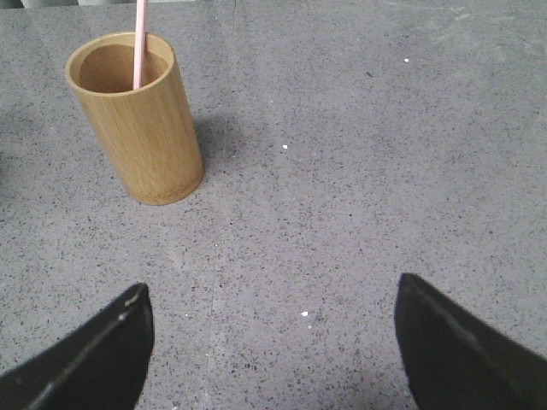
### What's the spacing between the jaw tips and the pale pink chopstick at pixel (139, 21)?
Around 28.8 cm.

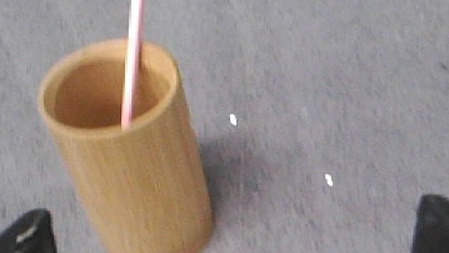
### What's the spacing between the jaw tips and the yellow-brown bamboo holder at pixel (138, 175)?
Around 22.7 cm.

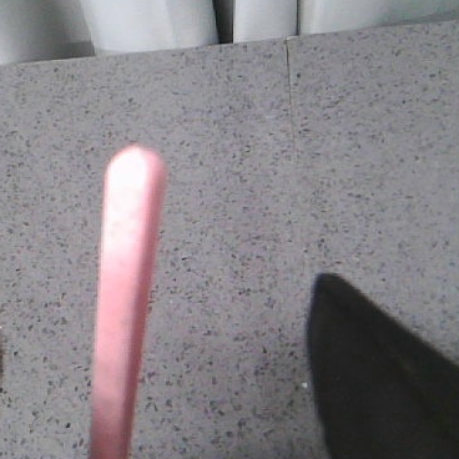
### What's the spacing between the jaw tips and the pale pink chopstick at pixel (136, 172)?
Around 4.4 cm.

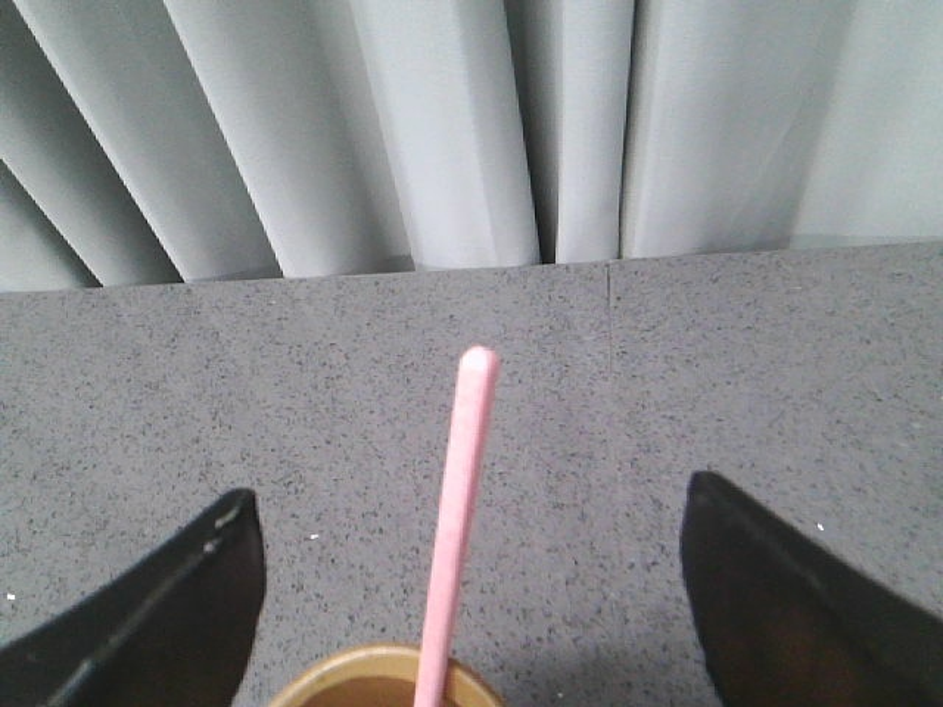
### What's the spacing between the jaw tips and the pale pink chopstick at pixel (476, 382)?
Around 4.4 cm.

